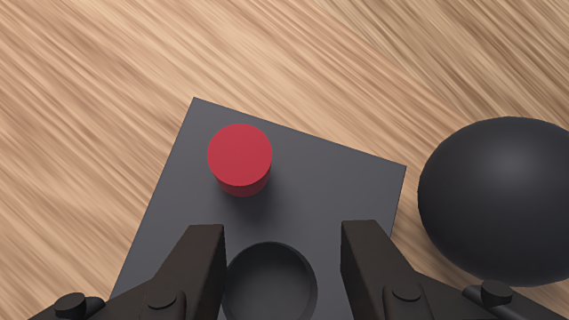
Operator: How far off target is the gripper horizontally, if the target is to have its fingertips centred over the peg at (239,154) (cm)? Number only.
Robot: 3.4
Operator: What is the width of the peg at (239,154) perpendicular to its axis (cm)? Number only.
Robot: 2.2
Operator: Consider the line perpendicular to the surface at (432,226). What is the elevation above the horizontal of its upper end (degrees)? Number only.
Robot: 2
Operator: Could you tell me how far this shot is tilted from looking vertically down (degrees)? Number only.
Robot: 15
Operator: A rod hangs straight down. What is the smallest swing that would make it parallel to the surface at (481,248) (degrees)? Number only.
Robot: 27
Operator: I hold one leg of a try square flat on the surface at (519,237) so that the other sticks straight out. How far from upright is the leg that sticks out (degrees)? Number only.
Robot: 39
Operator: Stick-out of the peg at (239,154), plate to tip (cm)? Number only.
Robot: 2.4
